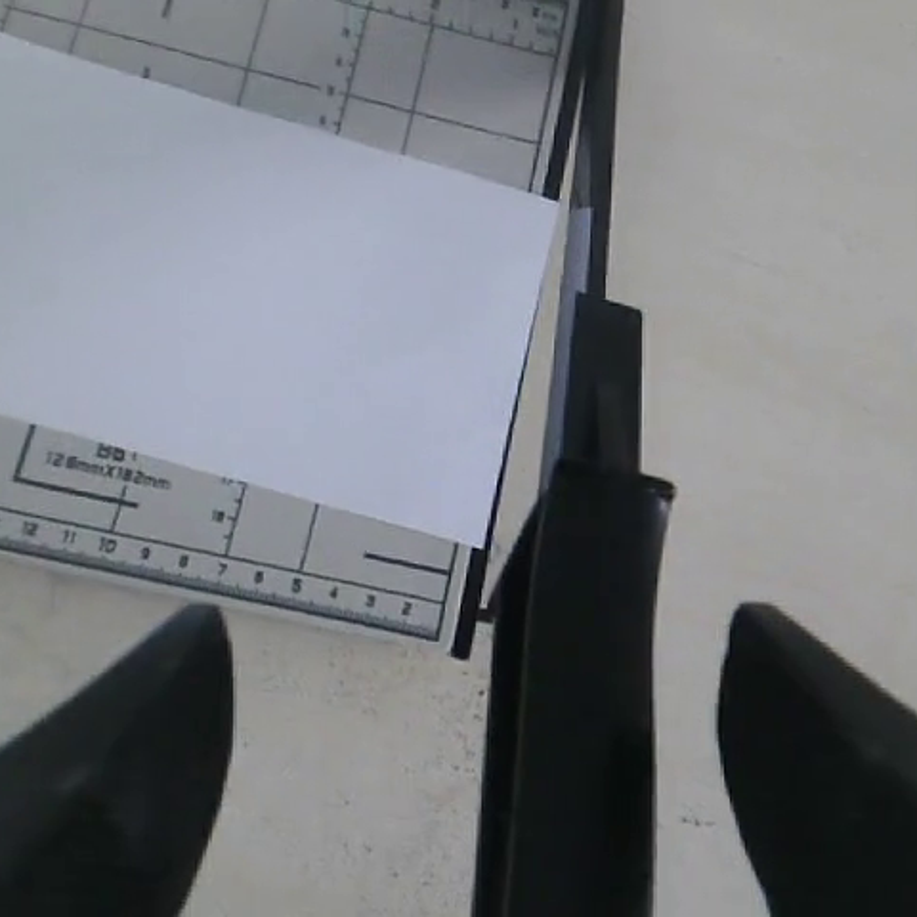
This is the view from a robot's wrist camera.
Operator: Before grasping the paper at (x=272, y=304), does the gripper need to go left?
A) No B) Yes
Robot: B) Yes
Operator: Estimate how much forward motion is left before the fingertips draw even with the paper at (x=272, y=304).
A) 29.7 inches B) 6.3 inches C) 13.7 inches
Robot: B) 6.3 inches
